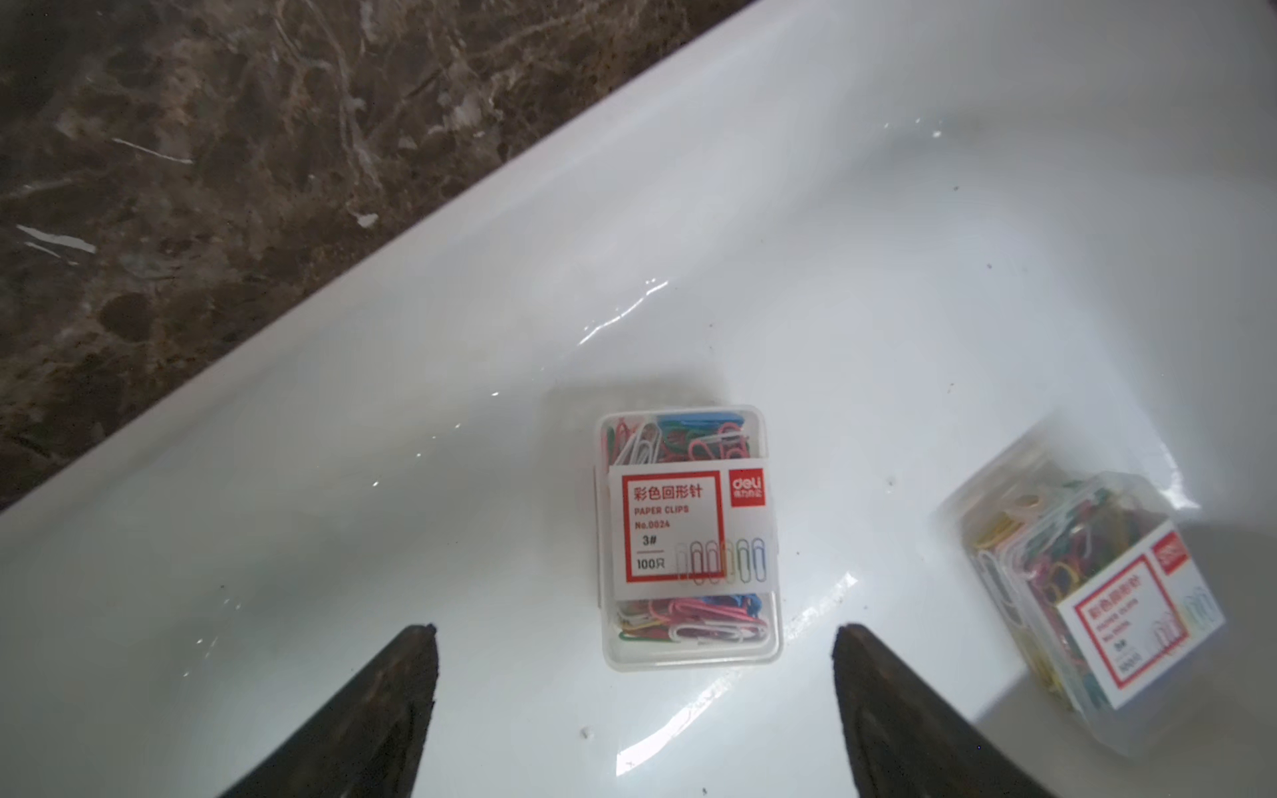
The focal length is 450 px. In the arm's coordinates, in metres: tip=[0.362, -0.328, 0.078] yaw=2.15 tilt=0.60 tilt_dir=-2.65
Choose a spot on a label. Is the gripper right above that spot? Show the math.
Label: pixel (1141, 613)
Going straight down, the gripper lands at: (627, 601)
Gap right in the image ≈ 0.157 m
Gap up in the image ≈ -0.007 m
Image right, in the arm's axes = (cos(yaw), sin(yaw)) = (cos(2.15), sin(2.15)) = (-0.547, 0.837)
Image up, in the arm's axes = (-sin(yaw), cos(yaw)) = (-0.837, -0.547)
Move = gap right * image right + gap up * image up = 0.157 * (-0.547, 0.837) + (-0.007) * (-0.837, -0.547) = (-0.080, 0.135) m
Target = tip + move = (0.362, -0.328) + (-0.080, 0.135) = (0.282, -0.193) m
Length of the move = sqrt((-0.080)^2 + 0.135^2) = 0.157 m
Lined up (within 0.02 m)? 0.157 >= 0.02, so no
